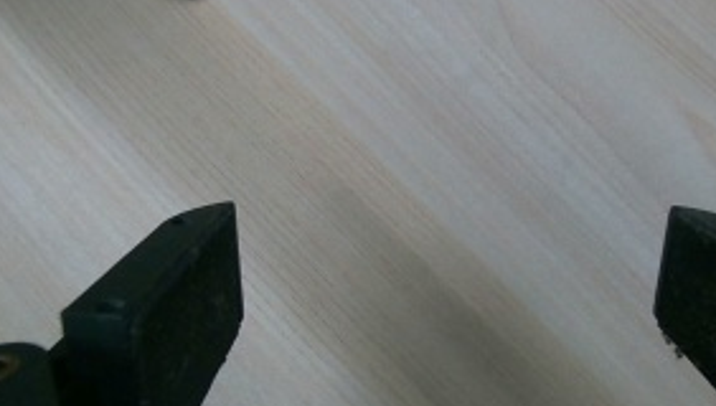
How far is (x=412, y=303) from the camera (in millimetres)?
143

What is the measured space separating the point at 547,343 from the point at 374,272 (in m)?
0.05

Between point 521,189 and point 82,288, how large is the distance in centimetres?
11.9

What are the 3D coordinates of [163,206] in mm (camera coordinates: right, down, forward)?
(-52, 1, 153)

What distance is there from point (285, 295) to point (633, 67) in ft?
0.37

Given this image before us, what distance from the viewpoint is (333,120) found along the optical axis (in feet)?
0.50

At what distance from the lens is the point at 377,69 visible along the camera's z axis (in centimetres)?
15.3

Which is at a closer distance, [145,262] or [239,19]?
[145,262]

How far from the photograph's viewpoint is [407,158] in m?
0.15

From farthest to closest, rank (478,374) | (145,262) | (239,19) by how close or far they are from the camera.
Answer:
(239,19) > (478,374) > (145,262)

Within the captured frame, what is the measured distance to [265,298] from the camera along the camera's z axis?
0.15 m

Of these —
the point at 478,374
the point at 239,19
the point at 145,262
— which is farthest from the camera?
the point at 239,19

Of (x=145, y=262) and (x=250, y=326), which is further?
(x=250, y=326)

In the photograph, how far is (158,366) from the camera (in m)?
0.07

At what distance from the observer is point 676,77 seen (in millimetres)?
145

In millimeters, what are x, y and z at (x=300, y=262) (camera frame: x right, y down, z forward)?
(-15, 16, 147)

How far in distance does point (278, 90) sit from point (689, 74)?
11.4 centimetres

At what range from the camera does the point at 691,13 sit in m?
0.15

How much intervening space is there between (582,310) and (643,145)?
4.8 cm

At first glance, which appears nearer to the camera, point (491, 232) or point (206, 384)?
point (206, 384)

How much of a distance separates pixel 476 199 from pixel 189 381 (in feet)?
0.29

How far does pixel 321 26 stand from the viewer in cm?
15.7

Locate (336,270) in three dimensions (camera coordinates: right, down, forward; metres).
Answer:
(-0.005, 0.018, 0.146)
